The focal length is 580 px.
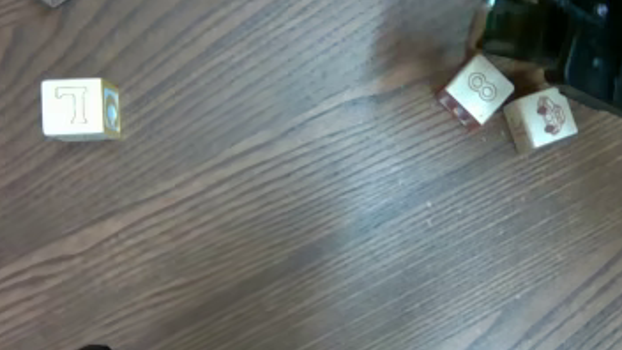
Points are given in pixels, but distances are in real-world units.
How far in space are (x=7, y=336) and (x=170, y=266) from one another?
96 millimetres

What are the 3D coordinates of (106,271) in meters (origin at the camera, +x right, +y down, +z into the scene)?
(-0.115, 0.055, 0.351)

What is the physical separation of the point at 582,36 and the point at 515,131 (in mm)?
121

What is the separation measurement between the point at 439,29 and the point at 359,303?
176mm

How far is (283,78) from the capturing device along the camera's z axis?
0.354 meters

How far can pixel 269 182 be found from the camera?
1.150 ft

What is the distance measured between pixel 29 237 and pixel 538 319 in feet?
0.998

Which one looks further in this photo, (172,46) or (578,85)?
(172,46)

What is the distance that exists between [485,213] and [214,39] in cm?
19.5

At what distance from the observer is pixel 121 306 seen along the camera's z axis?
349 millimetres

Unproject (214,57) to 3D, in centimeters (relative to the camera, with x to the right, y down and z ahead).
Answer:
(-5.6, -7.0, 35.6)

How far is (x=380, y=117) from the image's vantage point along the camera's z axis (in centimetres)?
35.1

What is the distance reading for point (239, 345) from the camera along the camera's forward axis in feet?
1.134

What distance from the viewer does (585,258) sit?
342 mm

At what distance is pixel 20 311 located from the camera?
351 mm

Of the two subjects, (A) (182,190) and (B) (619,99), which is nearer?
(B) (619,99)

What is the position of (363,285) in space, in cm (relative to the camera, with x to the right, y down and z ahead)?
(3.2, 6.7, 34.6)

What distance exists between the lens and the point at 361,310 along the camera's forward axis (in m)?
0.345

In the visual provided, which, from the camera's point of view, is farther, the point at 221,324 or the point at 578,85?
the point at 221,324

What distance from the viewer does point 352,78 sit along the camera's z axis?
1.158ft

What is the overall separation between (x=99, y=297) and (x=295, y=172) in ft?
0.434
